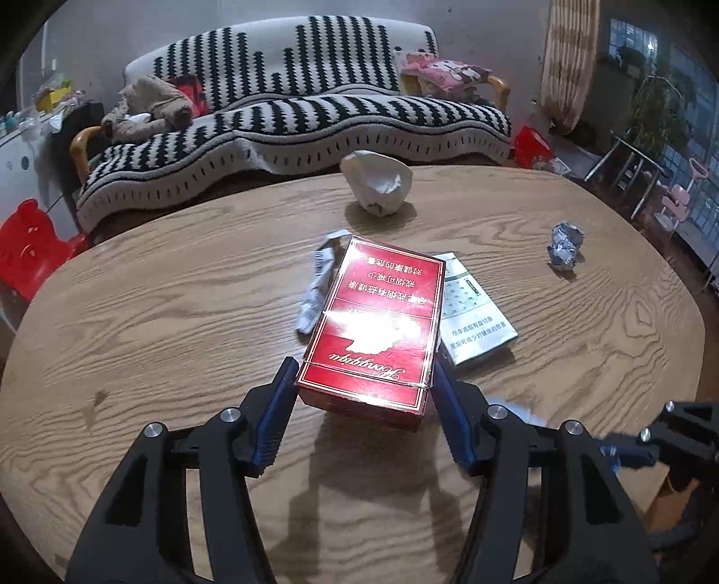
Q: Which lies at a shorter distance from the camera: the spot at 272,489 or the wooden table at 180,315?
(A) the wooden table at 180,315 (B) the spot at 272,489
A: (B) the spot at 272,489
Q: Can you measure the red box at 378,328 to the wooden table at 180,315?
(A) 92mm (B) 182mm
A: (B) 182mm
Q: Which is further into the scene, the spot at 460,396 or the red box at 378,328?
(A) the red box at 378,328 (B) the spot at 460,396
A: (A) the red box at 378,328
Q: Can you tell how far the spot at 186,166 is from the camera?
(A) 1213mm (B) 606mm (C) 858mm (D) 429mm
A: (B) 606mm
